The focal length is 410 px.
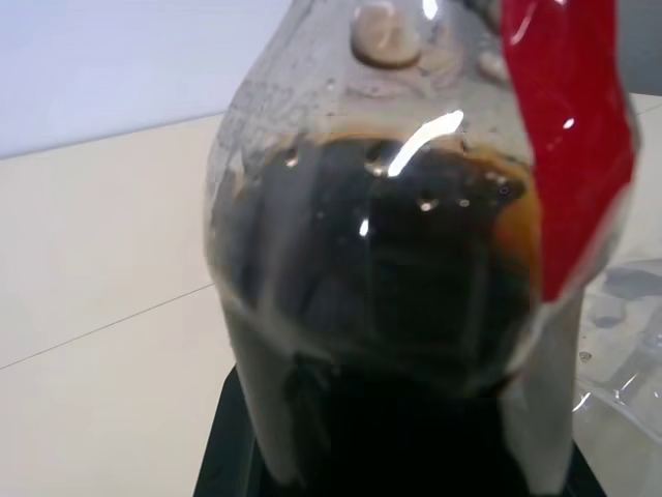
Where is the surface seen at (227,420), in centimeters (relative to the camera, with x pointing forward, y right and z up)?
(6.8, -1.7, -2.8)

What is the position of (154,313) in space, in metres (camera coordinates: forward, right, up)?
(0.248, -0.107, -0.036)

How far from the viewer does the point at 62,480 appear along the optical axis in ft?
0.536

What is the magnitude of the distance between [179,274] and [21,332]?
9.6 centimetres

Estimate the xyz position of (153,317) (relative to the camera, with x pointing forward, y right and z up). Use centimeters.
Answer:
(24.5, -10.6, -3.9)

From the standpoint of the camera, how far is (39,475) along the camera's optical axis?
16.6 cm

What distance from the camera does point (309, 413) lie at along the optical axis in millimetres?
109

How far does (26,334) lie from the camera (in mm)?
240

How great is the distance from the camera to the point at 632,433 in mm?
162

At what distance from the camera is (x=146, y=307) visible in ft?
0.834

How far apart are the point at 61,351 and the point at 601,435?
26.8cm

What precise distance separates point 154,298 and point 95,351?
0.047 metres

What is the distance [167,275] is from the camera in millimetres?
281

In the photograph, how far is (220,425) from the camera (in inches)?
2.74

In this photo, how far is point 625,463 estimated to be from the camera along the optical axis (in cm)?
15.3
